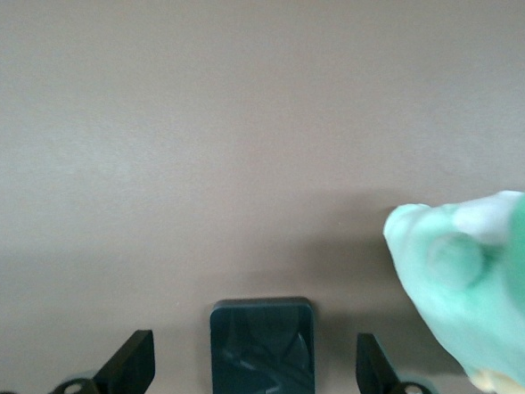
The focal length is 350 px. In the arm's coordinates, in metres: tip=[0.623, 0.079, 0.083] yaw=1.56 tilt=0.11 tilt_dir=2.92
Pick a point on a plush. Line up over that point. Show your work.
Plush: at (479, 263)
Where the gripper would land: (262, 297)
Error right in the picture: about 0.097 m
Error up in the picture: about 0.037 m
Picture right, in the arm's axes = (cos(yaw), sin(yaw)) = (cos(1.56), sin(1.56)) = (0.011, 1.000)
Picture up, in the arm's axes = (-sin(yaw), cos(yaw)) = (-1.000, 0.011)
Move = error right * picture right + error up * picture up = 0.097 * (0.011, 1.000) + 0.037 * (-1.000, 0.011) = (-0.036, 0.097) m
New position = tip + move = (0.623, 0.079) + (-0.036, 0.097) = (0.587, 0.176) m
Length of the move = sqrt((-0.036)^2 + 0.097^2) = 0.103 m
Already lined up (within 0.02 m)? 0.103 >= 0.02, so no
